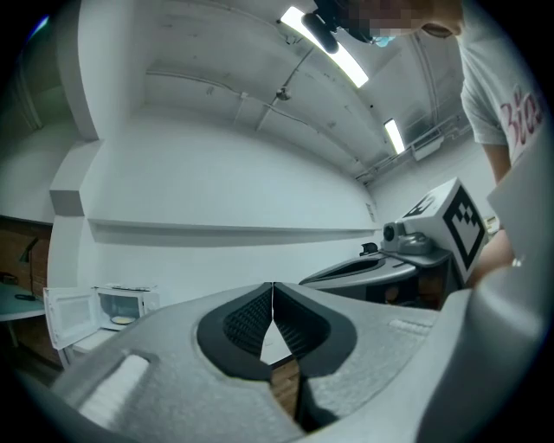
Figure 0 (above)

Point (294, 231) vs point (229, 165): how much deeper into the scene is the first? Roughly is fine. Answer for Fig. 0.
around 32 centimetres

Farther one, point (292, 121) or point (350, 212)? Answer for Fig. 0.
point (350, 212)

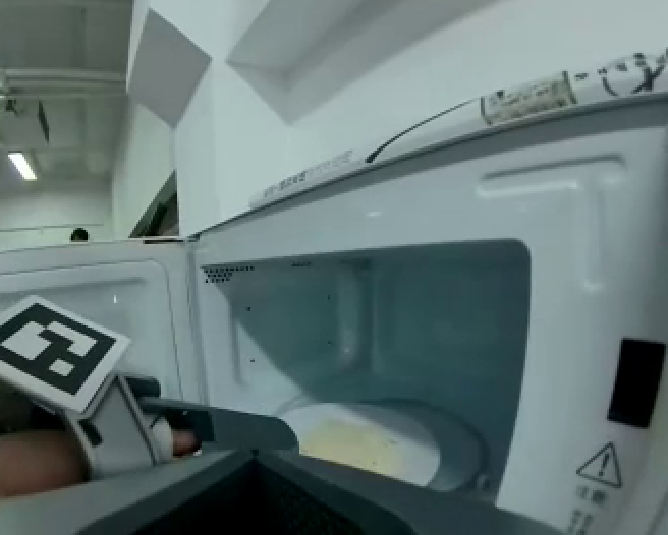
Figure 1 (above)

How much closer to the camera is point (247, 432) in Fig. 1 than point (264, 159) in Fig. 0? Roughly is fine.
144 centimetres

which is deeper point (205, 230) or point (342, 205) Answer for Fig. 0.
point (342, 205)

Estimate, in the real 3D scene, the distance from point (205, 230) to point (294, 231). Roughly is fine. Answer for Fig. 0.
around 100 centimetres

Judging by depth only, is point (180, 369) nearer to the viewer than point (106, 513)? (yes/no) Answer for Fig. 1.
no

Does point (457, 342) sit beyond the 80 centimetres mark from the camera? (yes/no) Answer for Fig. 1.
no

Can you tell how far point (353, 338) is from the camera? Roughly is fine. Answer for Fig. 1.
around 45 centimetres

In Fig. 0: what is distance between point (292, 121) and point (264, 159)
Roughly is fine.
around 88 centimetres

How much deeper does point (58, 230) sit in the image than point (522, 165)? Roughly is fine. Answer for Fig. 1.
around 351 centimetres

